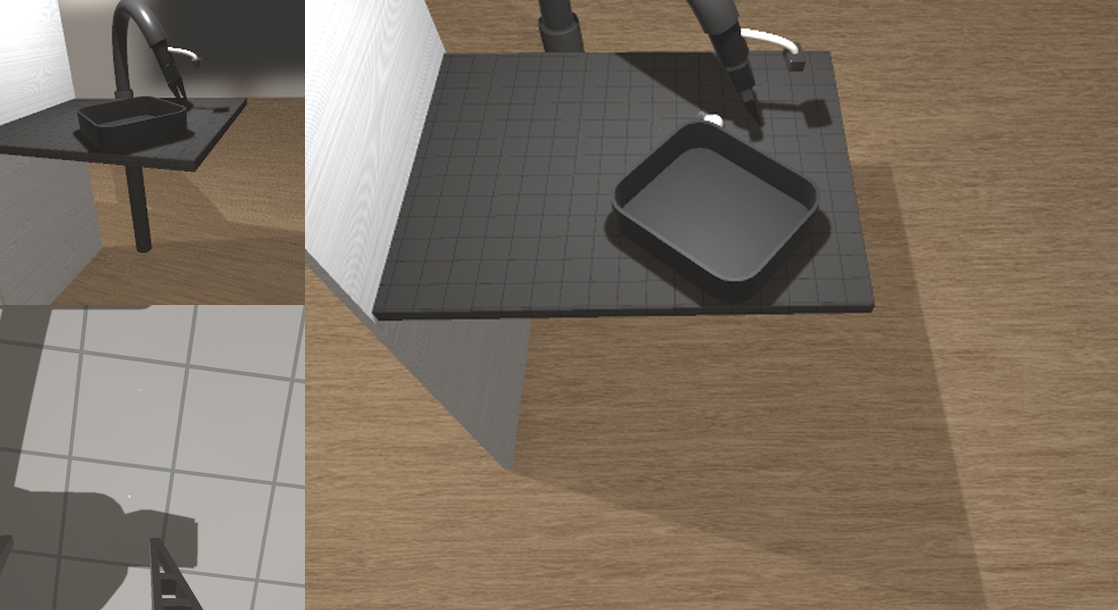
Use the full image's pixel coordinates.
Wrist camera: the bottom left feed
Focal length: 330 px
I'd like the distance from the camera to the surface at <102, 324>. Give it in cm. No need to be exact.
It's about 15 centimetres away.
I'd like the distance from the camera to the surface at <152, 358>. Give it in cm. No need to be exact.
It's about 15 centimetres away.
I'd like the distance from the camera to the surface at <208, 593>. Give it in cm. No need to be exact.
It's about 17 centimetres away.
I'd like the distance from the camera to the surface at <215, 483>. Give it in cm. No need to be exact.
It's about 16 centimetres away.
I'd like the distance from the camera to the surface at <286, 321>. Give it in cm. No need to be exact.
It's about 15 centimetres away.
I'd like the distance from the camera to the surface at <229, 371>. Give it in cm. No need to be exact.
It's about 15 centimetres away.
